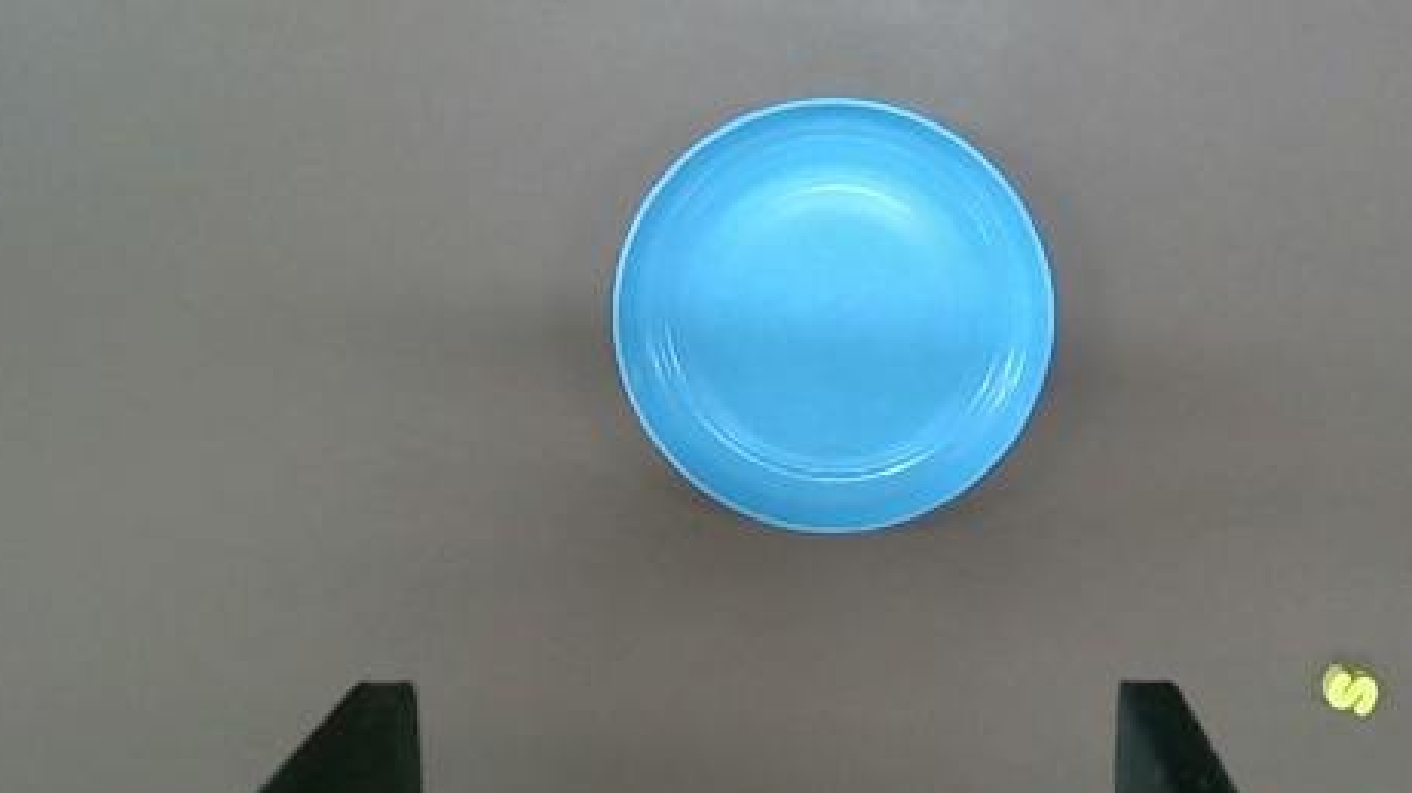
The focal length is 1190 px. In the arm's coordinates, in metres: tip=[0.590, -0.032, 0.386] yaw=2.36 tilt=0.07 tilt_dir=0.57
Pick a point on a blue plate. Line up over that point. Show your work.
Blue plate: at (831, 298)
Going straight down, the gripper lands at: (835, 266)
Offset right in the picture ≈ -0.002 m
Offset up in the picture ≈ -0.015 m
Picture right, in the arm's axes = (cos(yaw), sin(yaw)) = (cos(2.36), sin(2.36)) = (-0.710, 0.704)
Picture up, in the arm's axes = (-sin(yaw), cos(yaw)) = (-0.704, -0.710)
Move = offset right * picture right + offset up * picture up = -0.002 * (-0.710, 0.704) + (-0.015) * (-0.704, -0.710) = (0.012, 0.009) m
Target = tip + move = (0.590, -0.032) + (0.012, 0.009) = (0.602, -0.023) m
Length of the move = sqrt(0.012^2 + 0.009^2) = 0.015 m
Lined up before moving (within 0.02 m)? 0.015 < 0.02, so yes
